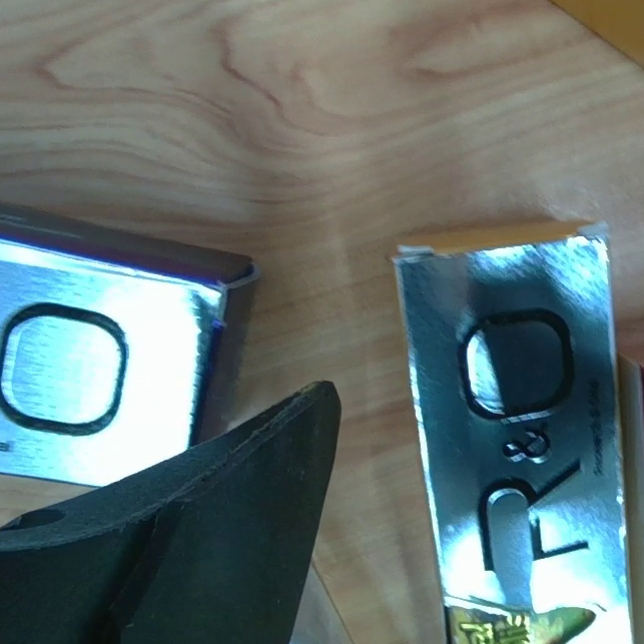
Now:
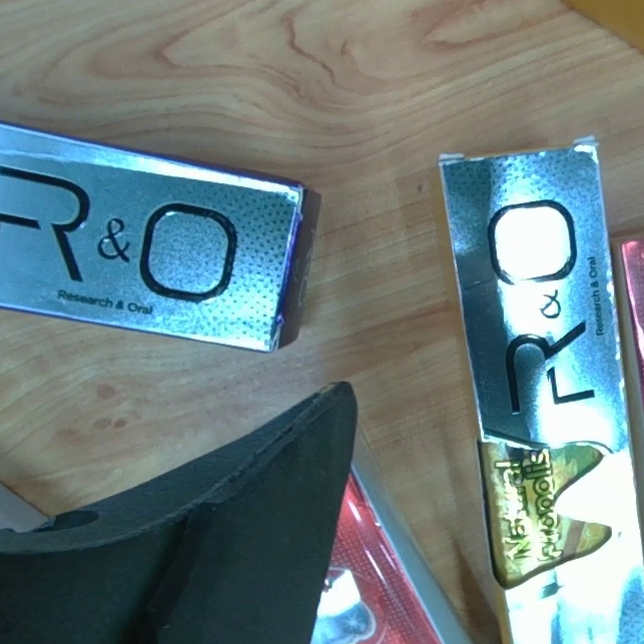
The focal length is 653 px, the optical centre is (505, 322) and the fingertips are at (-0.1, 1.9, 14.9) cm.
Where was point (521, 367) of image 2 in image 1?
[497, 517]
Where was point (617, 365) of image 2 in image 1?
[618, 509]
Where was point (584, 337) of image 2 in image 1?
[577, 477]
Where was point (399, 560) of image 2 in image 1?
out of view
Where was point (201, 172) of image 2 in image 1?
[80, 261]
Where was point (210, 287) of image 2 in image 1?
[94, 417]
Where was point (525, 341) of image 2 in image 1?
[503, 485]
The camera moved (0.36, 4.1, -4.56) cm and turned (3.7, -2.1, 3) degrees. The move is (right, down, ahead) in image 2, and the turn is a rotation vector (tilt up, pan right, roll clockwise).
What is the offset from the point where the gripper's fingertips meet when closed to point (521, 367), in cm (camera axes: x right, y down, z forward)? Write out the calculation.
Match in image 1: (497, 517)
Lens distortion: small
Corrected for the turn = (497, 517) rotated by (-3.7, 2.1, -3) degrees = (533, 564)
Parallax in y = 564 − 367 = 197 px
Pixels from centre = 564 − 322 = 242 px
Depth = (focal length × move down − pixels from centre × move ahead) ÷ parallax = (653 × 4.1 − 242 × (-4.56)) ÷ 197 = (2677.3 − (-1103.52)) ÷ 197 = 3780.82 ÷ 197 = 19.2 cm
Right of the camera = (x − centre x) × depth ÷ focal length = (521 − 505) × 19.2 ÷ 653 = 0.5 cm
Down from the camera = (y − centre y) × depth ÷ focal length = (367 − 322) × 19.2 ÷ 653 = 1.3 cm
Offset = (right, down, depth) − fingertips = (0.5, 1.3, 19.2) − (-0.1, 1.9, 14.9) = (0.6, -0.6, 4.3) cm
Would closing now pinch that exact spot? no
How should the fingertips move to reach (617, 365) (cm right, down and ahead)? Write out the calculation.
Match in image 1: (618, 509)
Lens distortion: small
Corrected for the turn = (618, 509) rotated by (-3.7, 2.1, -3) degrees = (657, 550)
Parallax in y = 550 − 365 = 185 px
Pixels from centre = 550 − 322 = 228 px
Depth = (focal length × move down − pixels from centre × move ahead) ÷ parallax = (653 × 4.1 − 228 × (-4.56)) ÷ 185 = (2677.3 − (-1039.68)) ÷ 185 = 3716.98 ÷ 185 = 20.1 cm
Right of the camera = (x − centre x) × depth ÷ focal length = (617 − 505) × 20.1 ÷ 653 = 3.4 cm
Down from the camera = (y − centre y) × depth ÷ focal length = (365 − 322) × 20.1 ÷ 653 = 1.3 cm
Offset = (right, down, depth) − fingertips = (3.4, 1.3, 20.1) − (-0.1, 1.9, 14.9) = (3.5, -0.6, 5.2) cm
Would closing now pinch that exact spot? no
